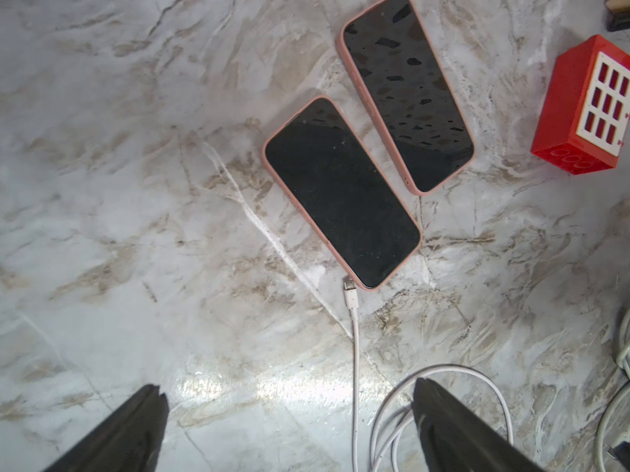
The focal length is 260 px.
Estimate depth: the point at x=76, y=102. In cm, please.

about 17.4 cm

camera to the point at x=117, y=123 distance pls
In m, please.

about 0.182 m

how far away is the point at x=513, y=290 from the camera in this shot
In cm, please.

about 29.3 cm

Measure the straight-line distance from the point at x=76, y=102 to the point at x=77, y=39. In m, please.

about 0.040 m

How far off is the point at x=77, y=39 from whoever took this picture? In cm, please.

about 17.3 cm

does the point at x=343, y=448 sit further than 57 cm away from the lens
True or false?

false

